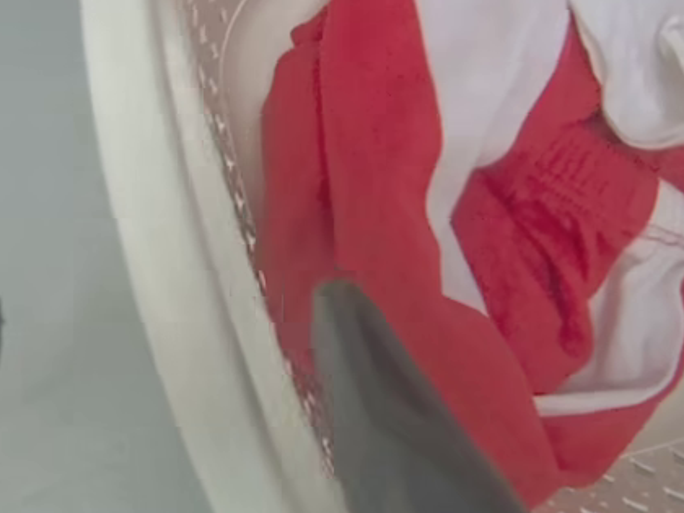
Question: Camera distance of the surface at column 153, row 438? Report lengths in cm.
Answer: about 27.2 cm

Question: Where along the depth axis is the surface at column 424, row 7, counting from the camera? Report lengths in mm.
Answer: about 206 mm

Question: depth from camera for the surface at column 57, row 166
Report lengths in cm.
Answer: about 26.7 cm

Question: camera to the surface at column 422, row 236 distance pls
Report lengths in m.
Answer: about 0.212 m

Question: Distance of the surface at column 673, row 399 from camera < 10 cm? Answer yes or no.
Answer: no

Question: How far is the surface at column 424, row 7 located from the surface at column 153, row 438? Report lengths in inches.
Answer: about 6.5 in

